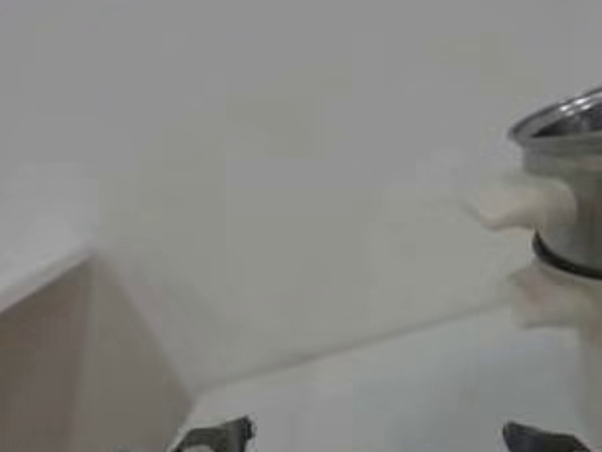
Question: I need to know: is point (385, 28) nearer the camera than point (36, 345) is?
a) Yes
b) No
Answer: a

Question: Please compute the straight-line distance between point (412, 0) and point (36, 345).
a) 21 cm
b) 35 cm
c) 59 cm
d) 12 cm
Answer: c

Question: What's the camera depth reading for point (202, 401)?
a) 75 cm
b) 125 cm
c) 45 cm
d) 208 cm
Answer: a

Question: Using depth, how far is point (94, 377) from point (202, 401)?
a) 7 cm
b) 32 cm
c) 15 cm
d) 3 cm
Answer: c

